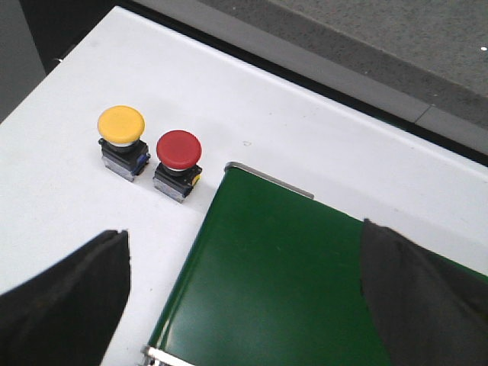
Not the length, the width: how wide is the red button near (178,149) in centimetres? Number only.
3.7

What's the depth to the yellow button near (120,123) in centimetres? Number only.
31.6

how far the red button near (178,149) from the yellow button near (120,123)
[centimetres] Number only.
5.3

